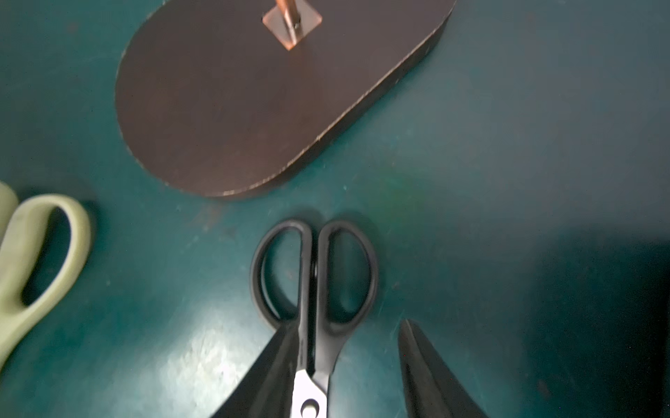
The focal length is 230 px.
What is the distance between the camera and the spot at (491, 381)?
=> Roughly 12.4 cm.
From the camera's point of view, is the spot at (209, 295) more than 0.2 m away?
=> No.
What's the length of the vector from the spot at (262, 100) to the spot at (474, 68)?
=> Around 13.3 cm, point to point.
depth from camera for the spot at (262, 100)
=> I'd estimate 13.1 cm.
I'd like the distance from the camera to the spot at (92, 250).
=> Somewhere near 14.1 cm.
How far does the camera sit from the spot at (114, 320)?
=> It's 13.5 cm away.
